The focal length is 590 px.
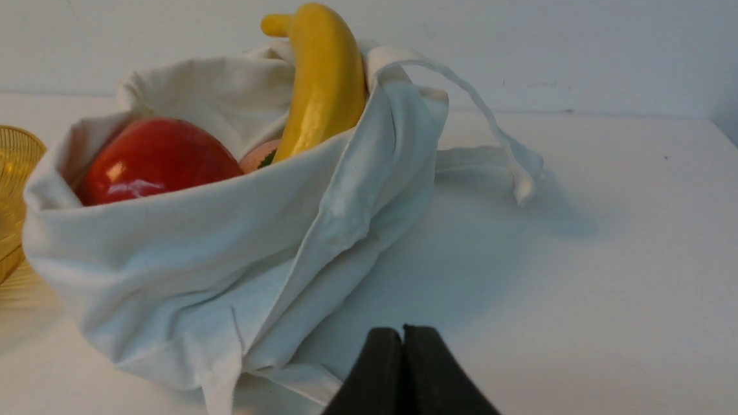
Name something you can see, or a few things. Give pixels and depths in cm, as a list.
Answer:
- cloth bag [216,259]: 25.2 cm

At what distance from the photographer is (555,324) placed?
34.5 centimetres

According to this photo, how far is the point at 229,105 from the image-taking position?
0.36m

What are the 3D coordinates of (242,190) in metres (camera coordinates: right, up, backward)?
(-0.053, 0.007, -0.245)

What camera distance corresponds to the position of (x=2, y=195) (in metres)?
0.42

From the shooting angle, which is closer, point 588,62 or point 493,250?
point 493,250

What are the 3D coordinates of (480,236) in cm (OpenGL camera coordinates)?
(7.9, -2.1, -41.7)

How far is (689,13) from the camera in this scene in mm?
553

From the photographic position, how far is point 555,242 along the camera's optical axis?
1.362ft

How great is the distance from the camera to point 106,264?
0.23 m

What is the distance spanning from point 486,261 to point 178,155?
8.54 inches

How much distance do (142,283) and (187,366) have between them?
0.161 feet

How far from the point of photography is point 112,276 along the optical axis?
9.12 inches

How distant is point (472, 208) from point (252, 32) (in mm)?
300

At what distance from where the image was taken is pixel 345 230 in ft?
0.90

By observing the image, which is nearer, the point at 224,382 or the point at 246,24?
the point at 224,382

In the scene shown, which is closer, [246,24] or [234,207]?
[234,207]

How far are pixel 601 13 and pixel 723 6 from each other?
0.357 ft
